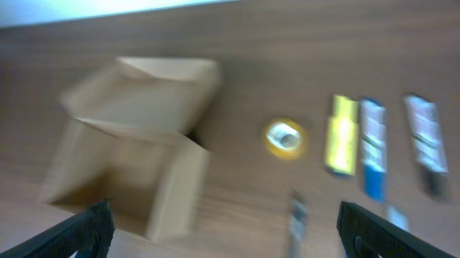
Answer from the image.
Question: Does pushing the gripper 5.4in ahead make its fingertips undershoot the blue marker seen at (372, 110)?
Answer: yes

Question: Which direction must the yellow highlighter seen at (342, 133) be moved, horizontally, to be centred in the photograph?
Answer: left

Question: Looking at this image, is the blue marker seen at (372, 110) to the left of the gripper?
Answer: no

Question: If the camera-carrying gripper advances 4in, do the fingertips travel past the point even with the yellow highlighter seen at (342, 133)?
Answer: no

